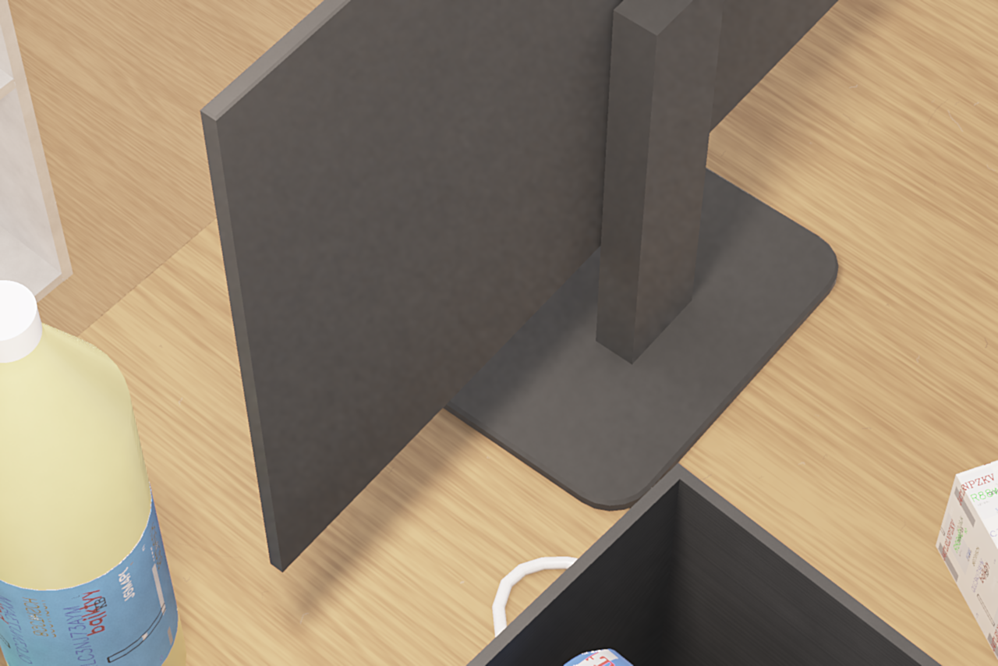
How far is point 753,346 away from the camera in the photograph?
1.379 meters

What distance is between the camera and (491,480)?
52.85 inches

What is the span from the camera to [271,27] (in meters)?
2.586

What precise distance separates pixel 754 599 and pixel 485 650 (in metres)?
0.138

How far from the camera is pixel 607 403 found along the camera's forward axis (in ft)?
4.456

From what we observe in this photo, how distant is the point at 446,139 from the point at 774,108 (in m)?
0.440

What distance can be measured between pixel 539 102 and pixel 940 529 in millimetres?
332

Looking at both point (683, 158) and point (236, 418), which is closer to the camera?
point (683, 158)

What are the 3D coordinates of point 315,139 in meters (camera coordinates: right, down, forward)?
(-0.073, -0.077, 0.994)

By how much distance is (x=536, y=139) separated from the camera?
3.842 ft

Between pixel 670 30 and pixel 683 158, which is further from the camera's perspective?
pixel 683 158

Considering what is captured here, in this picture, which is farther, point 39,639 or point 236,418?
point 236,418

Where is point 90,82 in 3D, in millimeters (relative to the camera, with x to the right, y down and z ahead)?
(-413, -254, 2545)

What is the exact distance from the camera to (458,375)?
4.099ft

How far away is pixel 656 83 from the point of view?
118.2cm

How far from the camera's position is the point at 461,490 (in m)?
1.339

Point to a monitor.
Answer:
(472, 217)

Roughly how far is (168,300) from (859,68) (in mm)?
436
